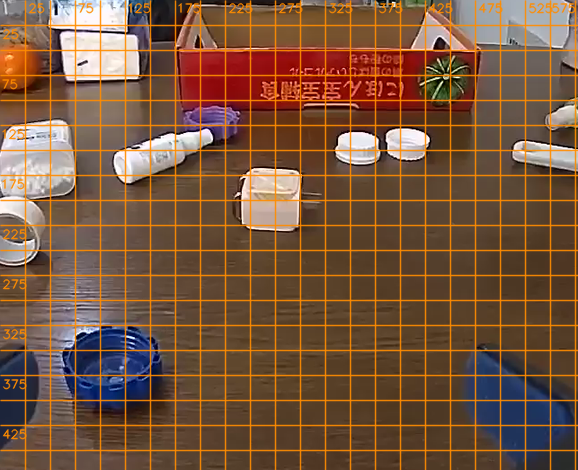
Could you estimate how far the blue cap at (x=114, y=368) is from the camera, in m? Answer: approximately 0.350 m
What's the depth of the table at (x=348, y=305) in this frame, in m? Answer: approximately 0.417 m
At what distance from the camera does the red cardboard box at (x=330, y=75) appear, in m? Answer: approximately 0.679 m
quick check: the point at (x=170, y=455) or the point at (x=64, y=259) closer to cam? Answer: the point at (x=170, y=455)
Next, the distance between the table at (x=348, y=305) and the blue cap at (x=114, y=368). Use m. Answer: approximately 0.149 m
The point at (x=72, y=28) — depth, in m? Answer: approximately 0.746 m
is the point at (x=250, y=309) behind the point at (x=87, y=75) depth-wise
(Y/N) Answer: N
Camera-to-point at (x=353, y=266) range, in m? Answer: approximately 0.454 m
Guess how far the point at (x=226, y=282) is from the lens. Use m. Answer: approximately 0.435 m
